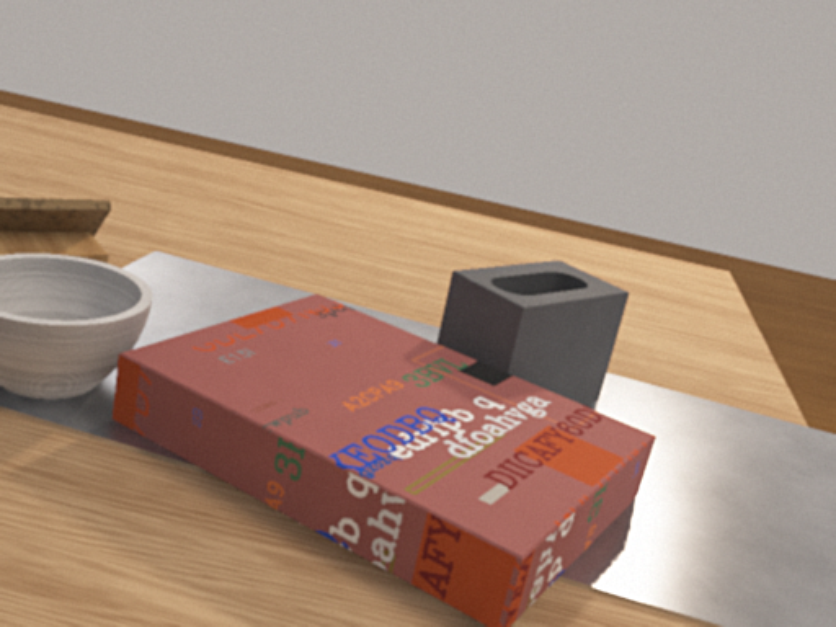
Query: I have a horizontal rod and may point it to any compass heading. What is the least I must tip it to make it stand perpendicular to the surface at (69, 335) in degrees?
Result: 6
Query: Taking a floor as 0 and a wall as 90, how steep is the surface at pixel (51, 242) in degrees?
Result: 0
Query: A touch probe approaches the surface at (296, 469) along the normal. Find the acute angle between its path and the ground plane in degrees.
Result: 0
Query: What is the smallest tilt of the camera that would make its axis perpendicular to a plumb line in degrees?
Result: 20
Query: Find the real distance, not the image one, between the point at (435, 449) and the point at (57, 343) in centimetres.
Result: 15.9
